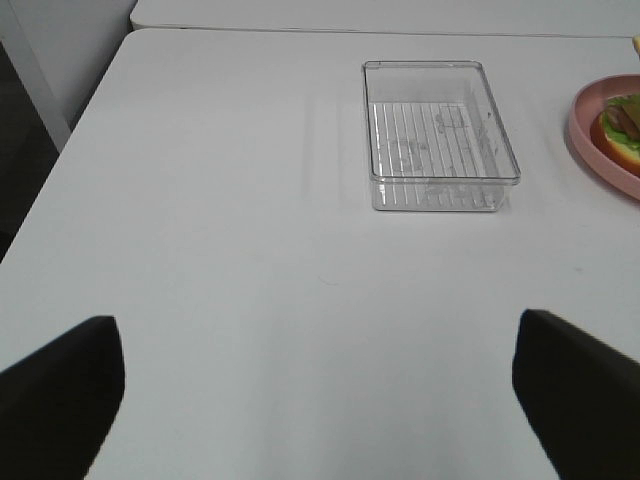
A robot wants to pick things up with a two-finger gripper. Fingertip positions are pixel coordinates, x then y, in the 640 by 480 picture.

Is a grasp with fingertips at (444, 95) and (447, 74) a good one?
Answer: Yes

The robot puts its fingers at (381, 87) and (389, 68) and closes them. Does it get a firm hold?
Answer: No

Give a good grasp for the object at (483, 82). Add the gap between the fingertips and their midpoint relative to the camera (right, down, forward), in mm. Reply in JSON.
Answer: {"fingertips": [[460, 134], [510, 125]], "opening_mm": 58, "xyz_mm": [178, -94, 526]}

